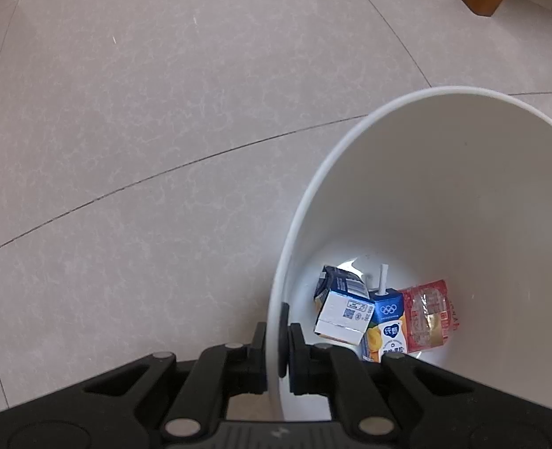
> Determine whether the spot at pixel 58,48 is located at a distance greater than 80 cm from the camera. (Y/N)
N
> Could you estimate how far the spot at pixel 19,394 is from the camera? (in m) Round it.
0.32 m
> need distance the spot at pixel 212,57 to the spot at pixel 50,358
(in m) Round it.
0.49 m
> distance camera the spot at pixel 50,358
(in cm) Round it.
34 cm
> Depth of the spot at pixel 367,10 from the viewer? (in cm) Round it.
49 cm
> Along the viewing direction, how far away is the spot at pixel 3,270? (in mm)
363 mm
